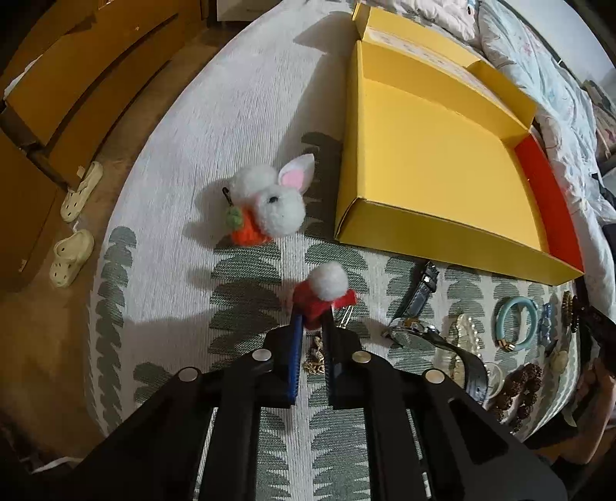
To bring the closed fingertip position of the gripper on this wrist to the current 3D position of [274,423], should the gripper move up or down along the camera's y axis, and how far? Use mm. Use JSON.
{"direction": "down", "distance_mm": 75}

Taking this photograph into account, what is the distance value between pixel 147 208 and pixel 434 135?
0.999 feet

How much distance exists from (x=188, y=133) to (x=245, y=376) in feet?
0.705

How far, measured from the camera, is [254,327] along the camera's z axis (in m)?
0.143

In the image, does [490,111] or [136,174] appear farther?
[490,111]

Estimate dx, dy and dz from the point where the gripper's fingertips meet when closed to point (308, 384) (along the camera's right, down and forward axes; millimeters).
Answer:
(0, 52, 7)

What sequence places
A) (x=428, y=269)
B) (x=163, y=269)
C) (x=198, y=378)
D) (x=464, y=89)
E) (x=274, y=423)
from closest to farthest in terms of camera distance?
(x=198, y=378)
(x=274, y=423)
(x=163, y=269)
(x=428, y=269)
(x=464, y=89)

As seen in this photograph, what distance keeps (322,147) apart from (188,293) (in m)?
0.154

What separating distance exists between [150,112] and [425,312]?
1062 mm

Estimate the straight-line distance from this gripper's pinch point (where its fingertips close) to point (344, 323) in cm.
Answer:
3.7

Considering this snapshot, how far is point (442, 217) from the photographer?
0.117 metres

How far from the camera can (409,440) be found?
0.133ft

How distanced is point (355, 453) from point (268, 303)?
0.420 ft

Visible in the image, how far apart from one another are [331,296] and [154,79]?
1.257m

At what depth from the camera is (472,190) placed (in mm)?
203

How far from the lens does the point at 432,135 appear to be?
224 mm

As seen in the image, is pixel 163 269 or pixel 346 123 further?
pixel 346 123

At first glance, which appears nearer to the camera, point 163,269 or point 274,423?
point 274,423

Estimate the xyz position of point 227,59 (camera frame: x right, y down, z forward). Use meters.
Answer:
(-0.114, -0.267, 0.237)

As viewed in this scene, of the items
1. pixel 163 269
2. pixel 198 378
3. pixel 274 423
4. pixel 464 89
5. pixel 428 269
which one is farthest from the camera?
pixel 464 89

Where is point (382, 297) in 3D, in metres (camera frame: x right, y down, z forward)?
(0.054, 0.034, 0.167)

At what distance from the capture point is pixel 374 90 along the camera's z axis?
24.0 centimetres

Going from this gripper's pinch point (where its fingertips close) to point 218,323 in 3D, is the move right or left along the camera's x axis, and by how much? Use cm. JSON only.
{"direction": "left", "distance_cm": 5.7}

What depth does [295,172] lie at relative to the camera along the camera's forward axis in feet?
0.459

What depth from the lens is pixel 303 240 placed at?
6.41 inches

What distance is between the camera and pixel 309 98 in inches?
8.01

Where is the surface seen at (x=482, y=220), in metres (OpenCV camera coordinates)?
(0.174, -0.031, 0.191)
